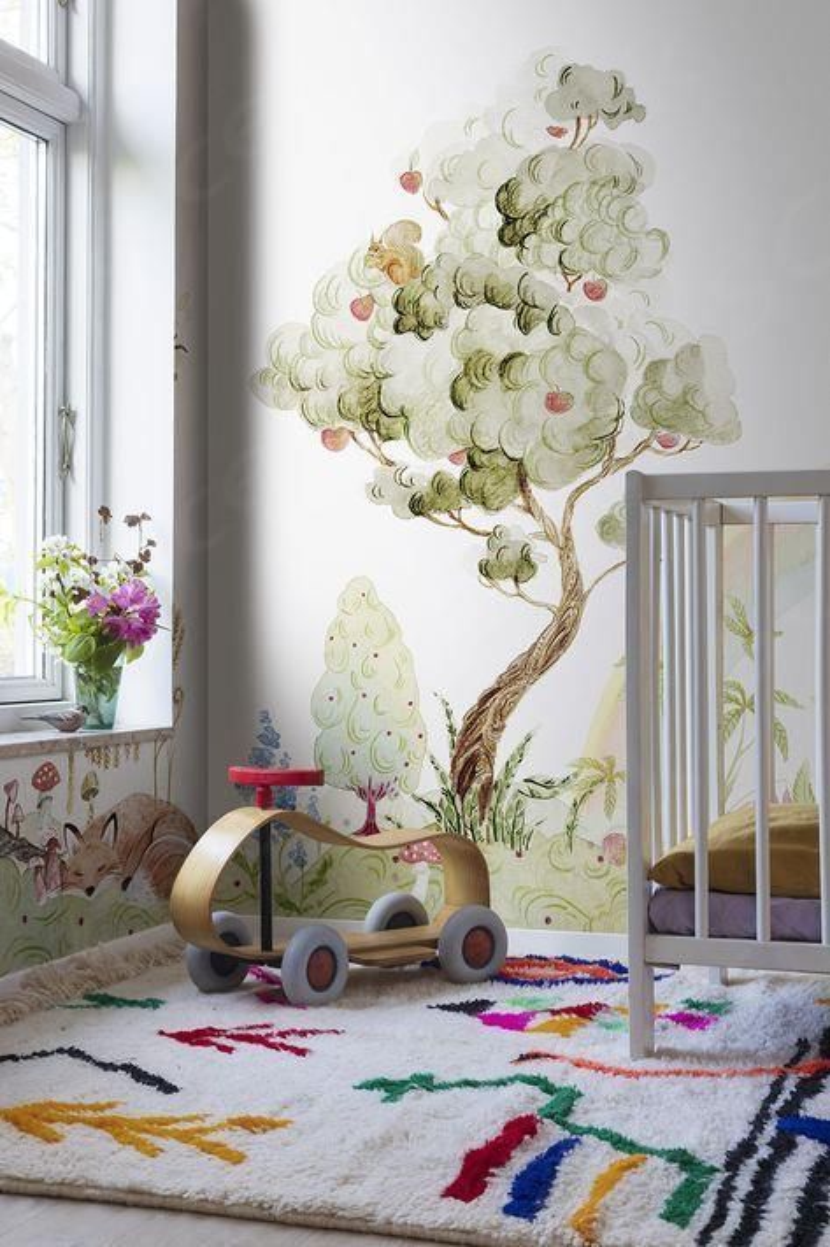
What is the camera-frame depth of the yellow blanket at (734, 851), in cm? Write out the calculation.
Opposite edges: (650, 869), (819, 869)
True size parallel to the image plane ~ 23.0 cm
Size in the image = 819 - 650 = 169 px
Focal length ~ 1530 px
Distance from the camera = focal length * true size / size in the image = 1530 * 23.0 / 169 = 208.2 cm
